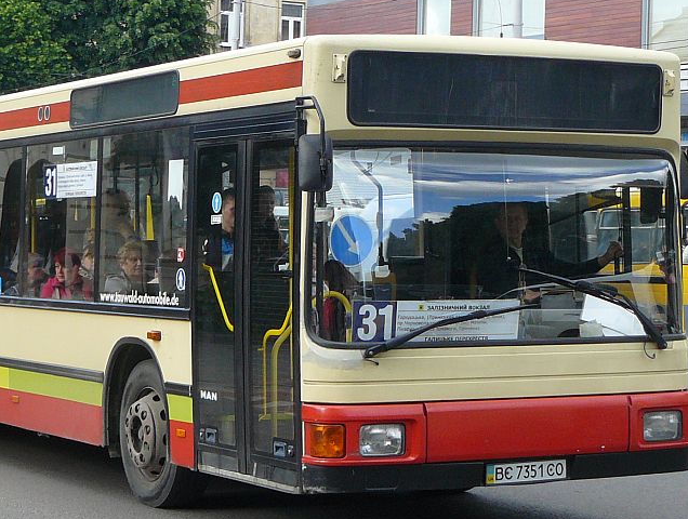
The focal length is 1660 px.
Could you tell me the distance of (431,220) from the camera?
846 centimetres

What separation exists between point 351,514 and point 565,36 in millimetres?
27850

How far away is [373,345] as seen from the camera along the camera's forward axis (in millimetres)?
8332

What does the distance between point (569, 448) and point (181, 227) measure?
2.61 metres

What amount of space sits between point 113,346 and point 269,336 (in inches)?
78.1

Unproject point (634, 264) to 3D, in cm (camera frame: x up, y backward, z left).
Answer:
(-2, -899, -155)

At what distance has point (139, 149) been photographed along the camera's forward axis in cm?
1029

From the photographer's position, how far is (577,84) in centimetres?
898

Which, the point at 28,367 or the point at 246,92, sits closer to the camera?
the point at 246,92

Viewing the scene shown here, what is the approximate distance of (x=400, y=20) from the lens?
41.4 meters

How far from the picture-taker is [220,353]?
9204 mm

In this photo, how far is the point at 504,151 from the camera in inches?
344

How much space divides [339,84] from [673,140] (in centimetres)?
203

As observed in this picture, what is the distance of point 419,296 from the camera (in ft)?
27.7

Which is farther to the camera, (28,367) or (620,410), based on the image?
(28,367)

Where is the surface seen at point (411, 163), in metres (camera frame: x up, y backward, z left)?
(0.49, -8.54, -0.35)

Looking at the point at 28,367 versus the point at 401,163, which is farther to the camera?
the point at 28,367

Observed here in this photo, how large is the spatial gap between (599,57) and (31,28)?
43447 millimetres

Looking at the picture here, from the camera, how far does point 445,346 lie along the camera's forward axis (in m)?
8.47

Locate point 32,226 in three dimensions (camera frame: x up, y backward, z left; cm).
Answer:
(23, -1166, 220)

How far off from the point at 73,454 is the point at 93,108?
318 centimetres
